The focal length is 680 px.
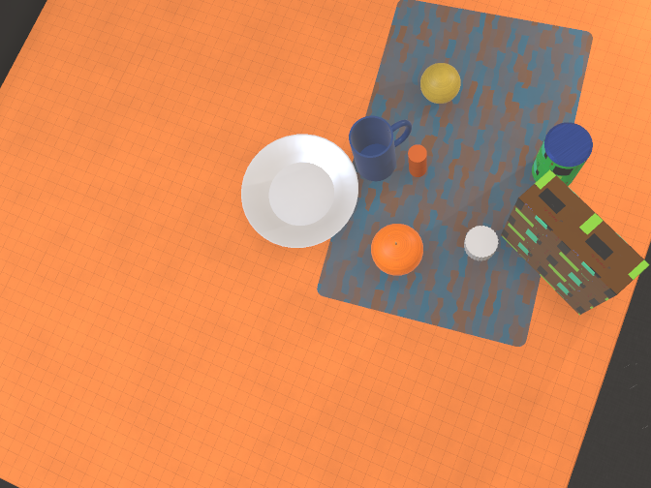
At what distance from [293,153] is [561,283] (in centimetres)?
46.6

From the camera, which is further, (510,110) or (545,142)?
(510,110)

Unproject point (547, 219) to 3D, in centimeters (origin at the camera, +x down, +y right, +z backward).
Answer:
(-3.1, 27.7, -84.0)

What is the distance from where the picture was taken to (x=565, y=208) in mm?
840

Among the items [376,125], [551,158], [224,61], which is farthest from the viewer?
[224,61]

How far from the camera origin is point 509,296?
3.363 feet

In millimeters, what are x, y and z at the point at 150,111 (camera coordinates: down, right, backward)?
(-228, -301, -1180)

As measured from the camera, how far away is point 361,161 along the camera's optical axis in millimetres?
1014

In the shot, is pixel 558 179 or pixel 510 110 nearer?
pixel 558 179

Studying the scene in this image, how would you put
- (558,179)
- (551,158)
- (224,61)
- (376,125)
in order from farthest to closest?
(224,61)
(376,125)
(551,158)
(558,179)

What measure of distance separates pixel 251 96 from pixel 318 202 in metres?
0.226

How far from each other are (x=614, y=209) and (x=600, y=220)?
227 millimetres

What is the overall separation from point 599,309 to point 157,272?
2.268ft

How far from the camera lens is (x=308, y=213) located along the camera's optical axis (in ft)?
3.591

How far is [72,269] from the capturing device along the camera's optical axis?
1.135 meters

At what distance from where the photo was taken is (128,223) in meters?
1.139

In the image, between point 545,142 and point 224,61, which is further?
point 224,61

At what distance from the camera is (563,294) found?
0.997 metres

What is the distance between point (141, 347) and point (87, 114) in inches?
16.58

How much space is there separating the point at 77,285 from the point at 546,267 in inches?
29.25

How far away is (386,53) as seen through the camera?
1.142m

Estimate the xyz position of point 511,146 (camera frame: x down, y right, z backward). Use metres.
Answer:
(-0.155, 0.296, -1.076)

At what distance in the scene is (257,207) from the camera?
1.099 metres
